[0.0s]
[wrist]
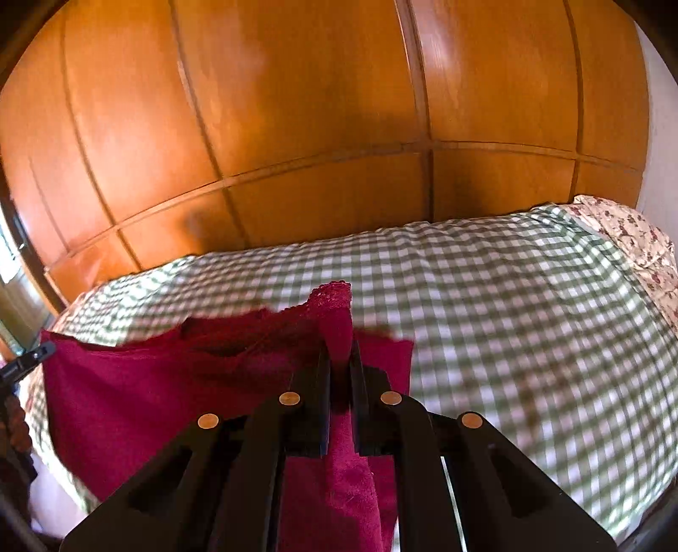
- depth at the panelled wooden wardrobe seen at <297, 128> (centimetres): 38.7
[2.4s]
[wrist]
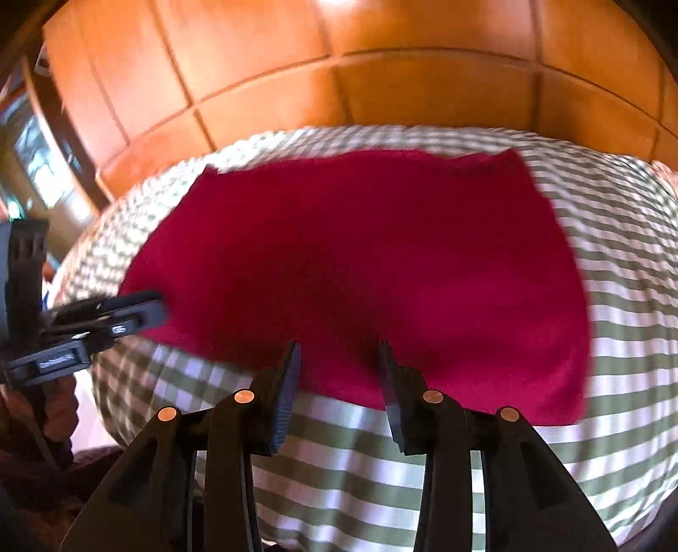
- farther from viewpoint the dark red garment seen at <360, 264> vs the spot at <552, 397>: dark red garment seen at <360, 264>
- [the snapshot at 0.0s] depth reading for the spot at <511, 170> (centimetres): 41.1
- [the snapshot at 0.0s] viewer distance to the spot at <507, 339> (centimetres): 25.9
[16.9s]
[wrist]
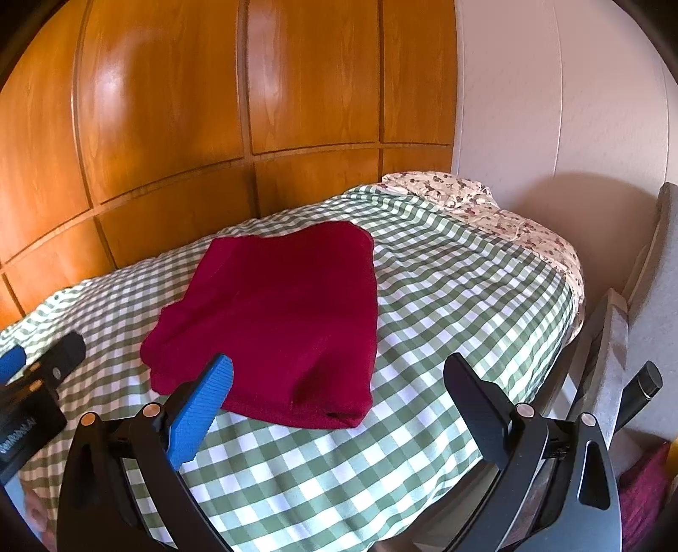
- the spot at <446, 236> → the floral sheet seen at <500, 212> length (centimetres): 31.8
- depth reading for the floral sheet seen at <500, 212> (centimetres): 63.6
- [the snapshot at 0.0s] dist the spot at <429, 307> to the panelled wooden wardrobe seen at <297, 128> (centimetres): 35.6
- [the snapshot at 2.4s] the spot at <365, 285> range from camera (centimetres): 17.8
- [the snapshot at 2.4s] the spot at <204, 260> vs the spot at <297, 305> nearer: spot at <297, 305>
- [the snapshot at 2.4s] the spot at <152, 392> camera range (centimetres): 16.7
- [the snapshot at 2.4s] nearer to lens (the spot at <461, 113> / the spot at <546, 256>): spot at <546, 256>
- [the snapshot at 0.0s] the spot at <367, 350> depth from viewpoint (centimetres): 26.7
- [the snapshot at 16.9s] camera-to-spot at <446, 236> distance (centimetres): 47.8
